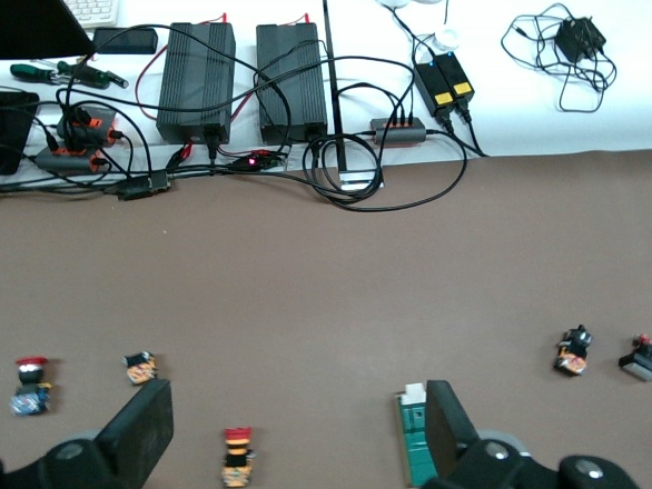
the surface at 240,250–the surface at 296,353 distance: 0.194 metres
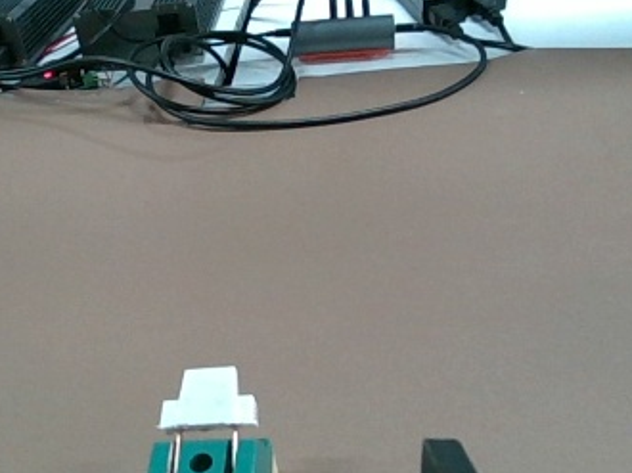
the surface at 140,75–the surface at 361,221 distance: 0.316 metres
